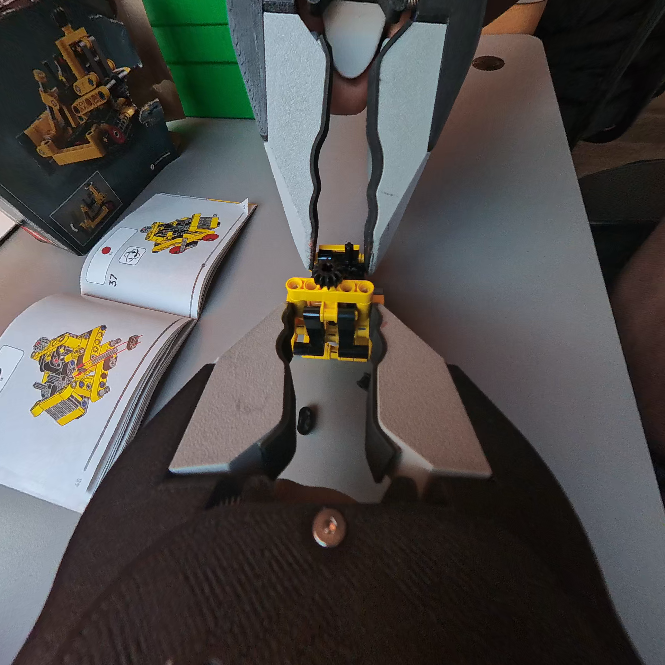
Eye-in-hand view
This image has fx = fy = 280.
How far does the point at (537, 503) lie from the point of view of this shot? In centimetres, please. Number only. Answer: 5.7
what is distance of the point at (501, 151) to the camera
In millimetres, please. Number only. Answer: 254
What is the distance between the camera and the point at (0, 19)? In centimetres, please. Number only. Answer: 15.1
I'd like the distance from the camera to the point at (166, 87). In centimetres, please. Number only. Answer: 28.1
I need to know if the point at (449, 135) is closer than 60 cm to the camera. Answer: yes
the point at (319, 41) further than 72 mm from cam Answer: yes
